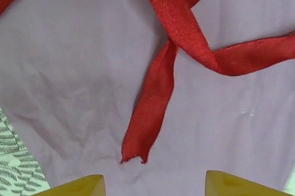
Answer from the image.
In the end effector's own frame, reaching the paper @ [67, 64] takes a move of 0.047 meters to the left, 0.023 meters up and 0.066 meters forward.
